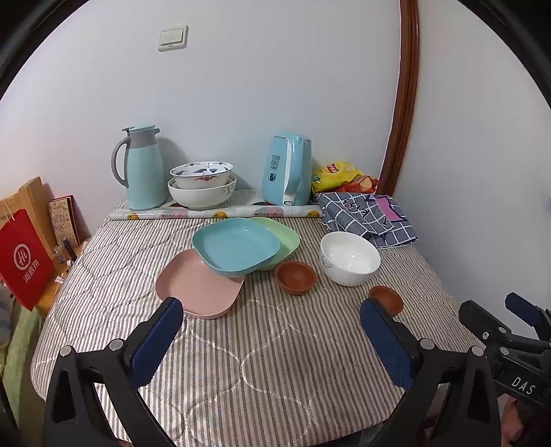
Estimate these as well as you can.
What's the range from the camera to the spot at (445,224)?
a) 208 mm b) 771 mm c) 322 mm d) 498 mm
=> d) 498 mm
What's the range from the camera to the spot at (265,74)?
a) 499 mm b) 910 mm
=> a) 499 mm
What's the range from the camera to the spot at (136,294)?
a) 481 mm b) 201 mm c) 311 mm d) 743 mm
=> c) 311 mm
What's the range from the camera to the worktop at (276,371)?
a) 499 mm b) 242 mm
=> b) 242 mm
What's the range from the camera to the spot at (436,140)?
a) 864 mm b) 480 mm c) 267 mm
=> b) 480 mm
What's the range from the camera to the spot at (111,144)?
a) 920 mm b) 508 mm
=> b) 508 mm
